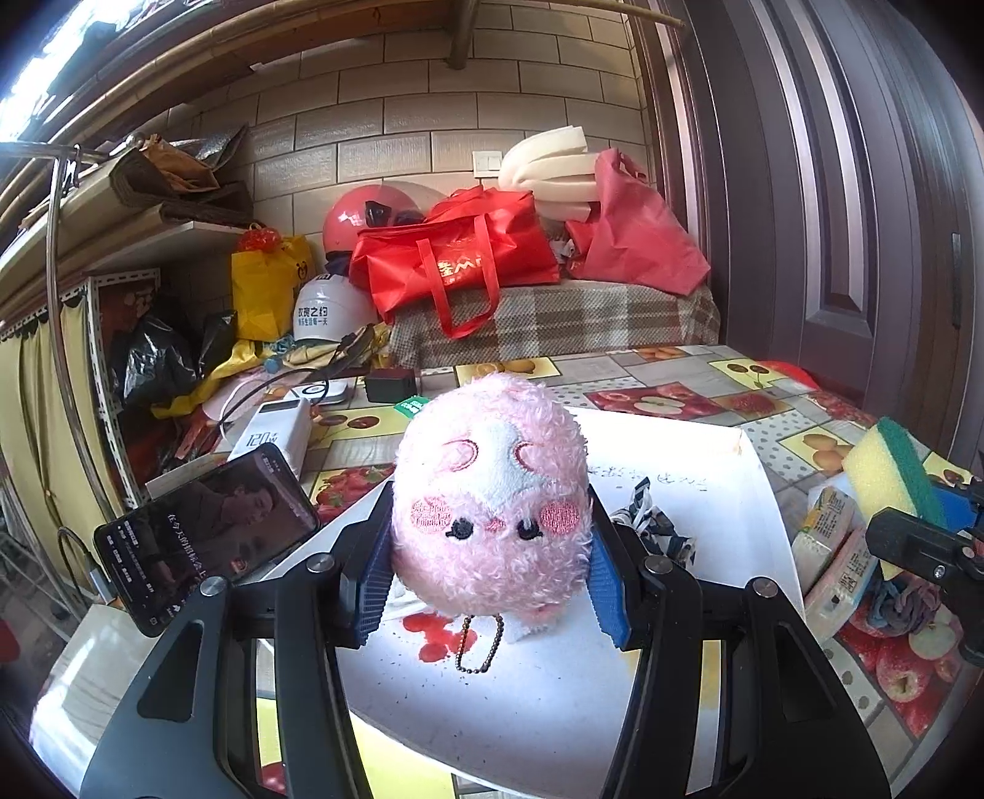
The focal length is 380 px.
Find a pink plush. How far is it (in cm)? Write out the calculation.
Location: (490, 478)
Edge pixels: (393, 497), (589, 503)
Span in pixels = sqrt((589 - 393)^2 + (503 - 497)^2) = 196 px
True span: about 5.1 cm
Depth = focal length * true span / span in pixels = 380 * 5.1 / 196 = 9.9 cm
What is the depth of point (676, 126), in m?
0.722
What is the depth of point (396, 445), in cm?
38.8
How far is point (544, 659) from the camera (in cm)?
15.1
